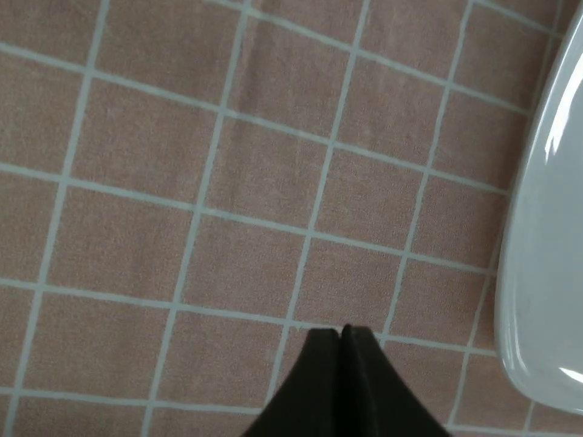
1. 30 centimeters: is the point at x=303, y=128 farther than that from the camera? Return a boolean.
false
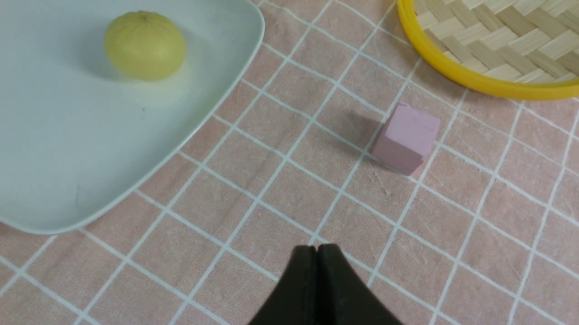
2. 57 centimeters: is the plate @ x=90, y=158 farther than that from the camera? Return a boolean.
false
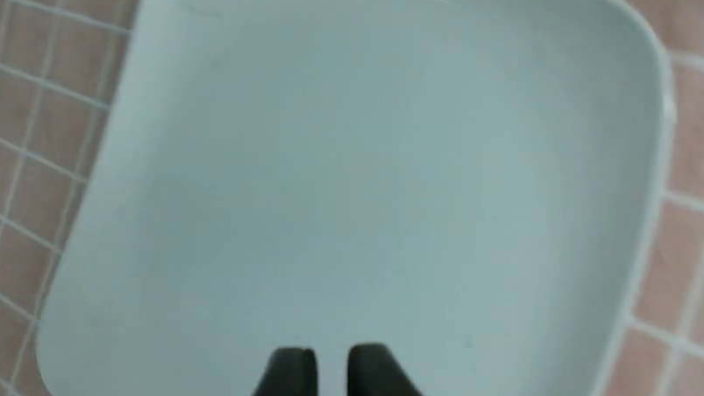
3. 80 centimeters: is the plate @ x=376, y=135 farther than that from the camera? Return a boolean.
false
